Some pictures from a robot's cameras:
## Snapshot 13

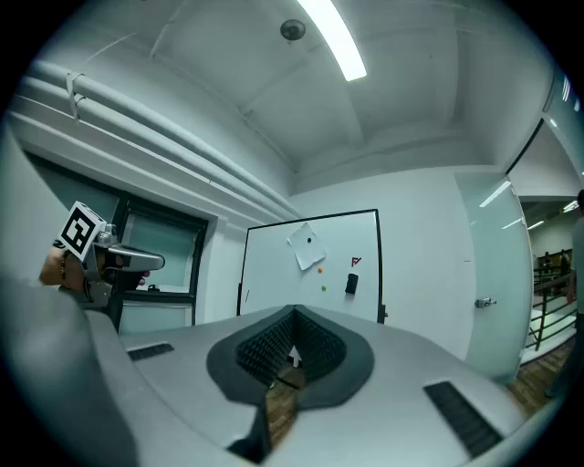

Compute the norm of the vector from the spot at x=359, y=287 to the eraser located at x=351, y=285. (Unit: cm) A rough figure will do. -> 5 centimeters
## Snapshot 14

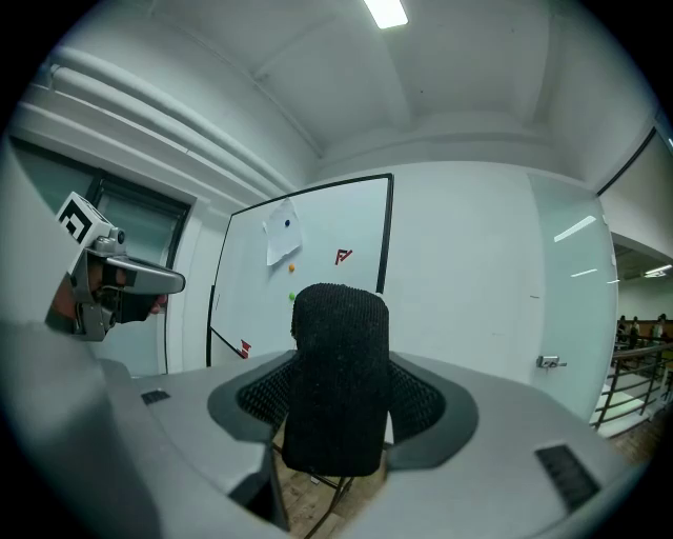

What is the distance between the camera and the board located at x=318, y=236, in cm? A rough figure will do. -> 62 centimeters
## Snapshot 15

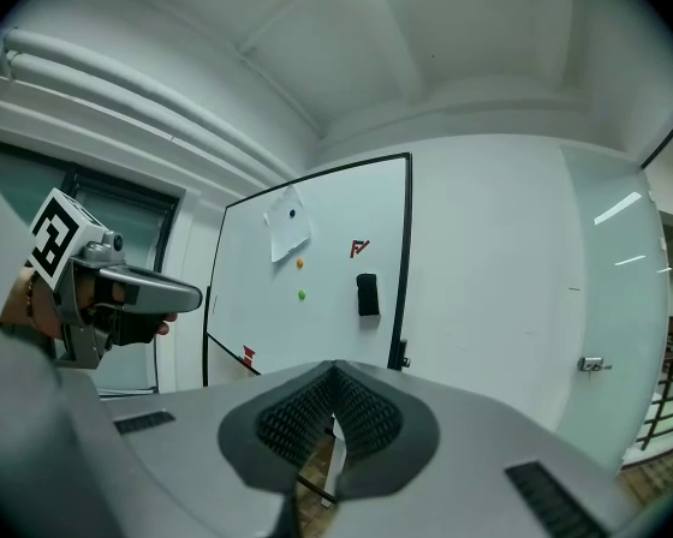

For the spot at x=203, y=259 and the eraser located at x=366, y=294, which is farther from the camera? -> the spot at x=203, y=259
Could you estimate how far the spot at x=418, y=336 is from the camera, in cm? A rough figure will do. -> 103 centimeters
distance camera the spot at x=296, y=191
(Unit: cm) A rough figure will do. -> 74 centimeters
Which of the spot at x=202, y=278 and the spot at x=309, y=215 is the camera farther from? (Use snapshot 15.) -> the spot at x=202, y=278
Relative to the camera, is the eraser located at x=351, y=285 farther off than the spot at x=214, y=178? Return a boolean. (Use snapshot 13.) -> false
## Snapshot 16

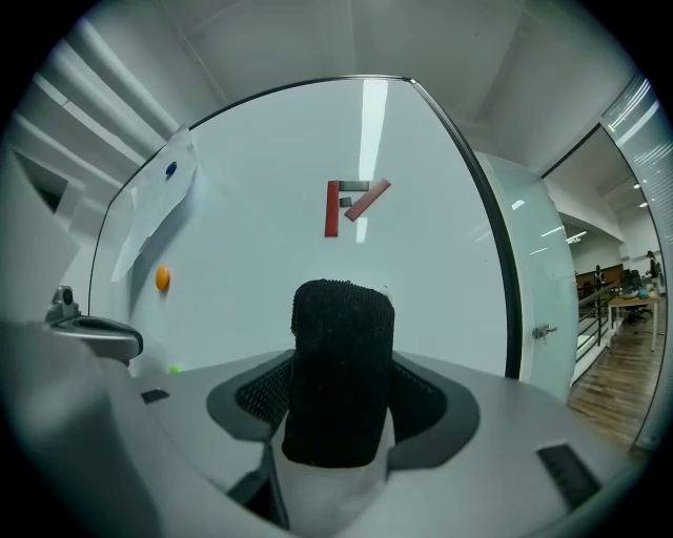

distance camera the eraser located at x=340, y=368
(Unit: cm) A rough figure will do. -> 7 centimeters
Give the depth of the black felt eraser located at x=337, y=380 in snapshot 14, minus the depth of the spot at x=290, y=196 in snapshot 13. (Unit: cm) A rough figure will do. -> -229 centimeters
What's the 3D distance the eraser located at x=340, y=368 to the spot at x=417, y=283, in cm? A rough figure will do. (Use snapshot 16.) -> 8 centimeters
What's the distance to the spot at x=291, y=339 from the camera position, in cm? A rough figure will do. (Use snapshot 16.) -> 11 centimeters
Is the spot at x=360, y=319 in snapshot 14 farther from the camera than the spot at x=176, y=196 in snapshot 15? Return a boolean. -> false
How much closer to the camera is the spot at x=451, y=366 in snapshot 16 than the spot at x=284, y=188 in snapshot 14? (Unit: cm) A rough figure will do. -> 108 centimeters
